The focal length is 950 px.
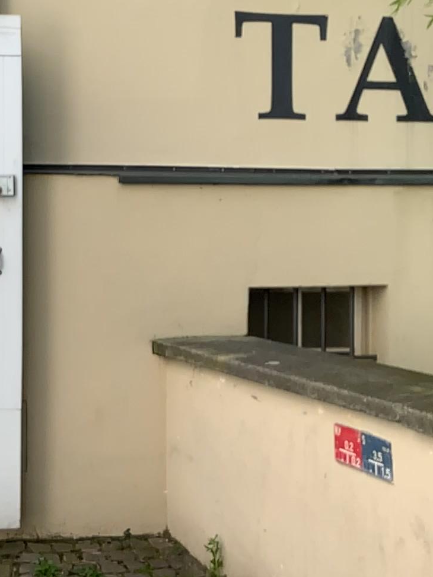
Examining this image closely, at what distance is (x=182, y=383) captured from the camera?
4015 mm

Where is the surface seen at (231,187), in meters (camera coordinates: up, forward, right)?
(0.45, 4.18, 0.06)

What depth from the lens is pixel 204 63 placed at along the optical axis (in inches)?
166

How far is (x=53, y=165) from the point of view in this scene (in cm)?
401

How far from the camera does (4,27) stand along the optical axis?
374 centimetres

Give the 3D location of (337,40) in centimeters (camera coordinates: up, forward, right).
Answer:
(115, 437, 57)

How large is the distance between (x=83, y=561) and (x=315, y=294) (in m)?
1.51

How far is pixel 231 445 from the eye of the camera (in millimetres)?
3620

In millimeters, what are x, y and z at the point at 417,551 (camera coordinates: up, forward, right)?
(-709, 2652, 543)

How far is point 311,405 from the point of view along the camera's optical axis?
3.07 m

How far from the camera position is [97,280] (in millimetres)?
4044

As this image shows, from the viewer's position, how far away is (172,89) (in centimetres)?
419

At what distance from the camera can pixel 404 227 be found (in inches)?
173

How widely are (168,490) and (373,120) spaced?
1918 mm
